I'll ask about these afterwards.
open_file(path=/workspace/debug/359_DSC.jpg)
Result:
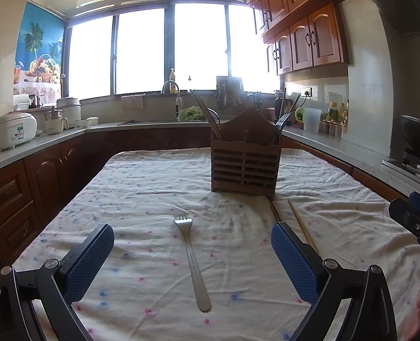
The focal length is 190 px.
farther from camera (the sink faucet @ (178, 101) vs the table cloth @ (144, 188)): The sink faucet.
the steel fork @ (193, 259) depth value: 0.23 meters.
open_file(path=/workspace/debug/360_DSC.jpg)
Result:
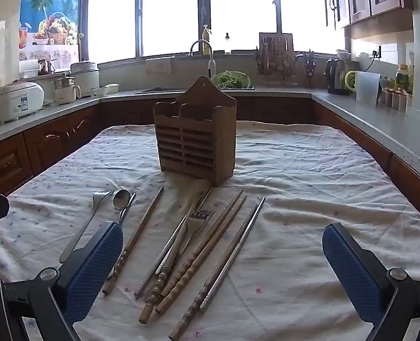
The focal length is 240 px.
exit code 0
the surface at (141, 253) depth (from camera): 0.27 meters.
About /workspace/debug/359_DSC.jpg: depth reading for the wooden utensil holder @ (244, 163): 0.39 meters.
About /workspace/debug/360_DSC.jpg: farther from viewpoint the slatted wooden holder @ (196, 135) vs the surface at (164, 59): The surface at (164, 59).
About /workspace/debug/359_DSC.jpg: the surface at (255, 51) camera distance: 1.90 meters.
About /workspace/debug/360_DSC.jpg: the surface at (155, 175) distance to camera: 0.47 meters.
